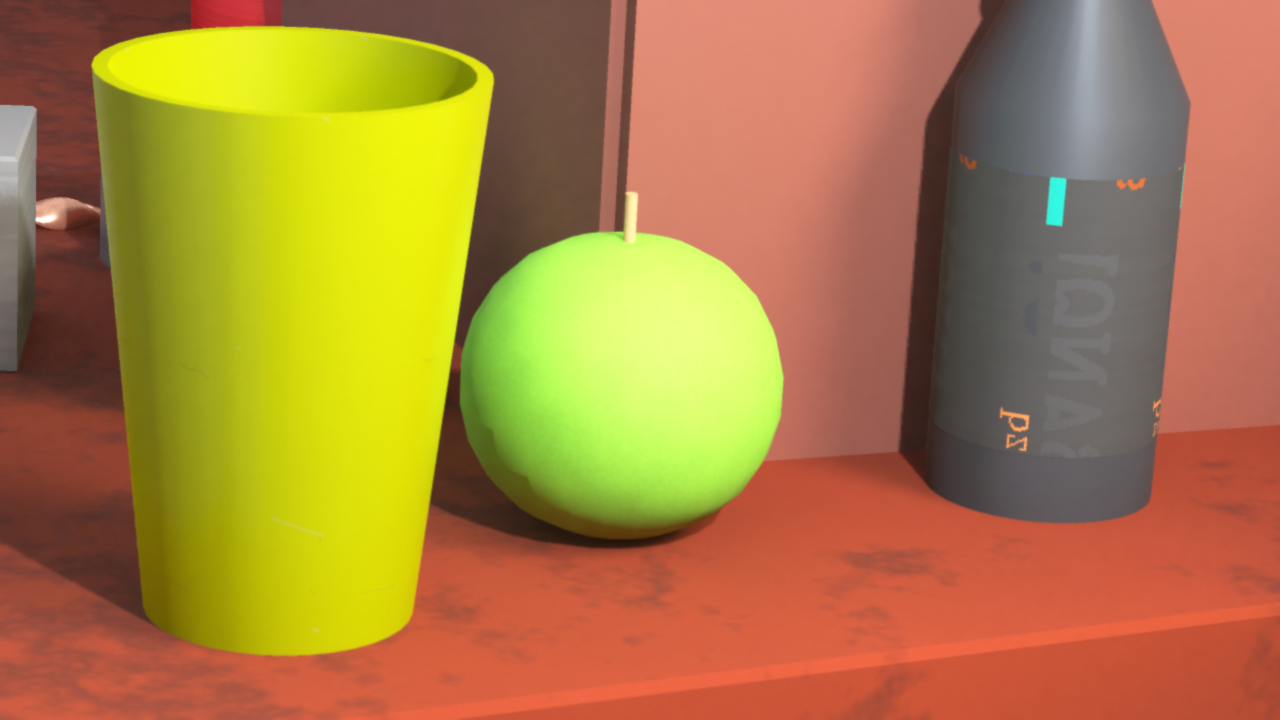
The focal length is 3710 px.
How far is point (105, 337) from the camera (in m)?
0.895
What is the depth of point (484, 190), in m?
0.880
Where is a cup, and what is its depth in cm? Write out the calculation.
Pixel: (285, 318)
Opposite edges: (293, 27), (293, 654)
Size in pixels = 654 − 27 = 627 px
Actual size ≈ 12.4 cm
Distance = focal length × actual size ÷ size in pixels = 3710 × 12.4 ÷ 627 = 73.4 cm
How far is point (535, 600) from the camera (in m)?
0.741
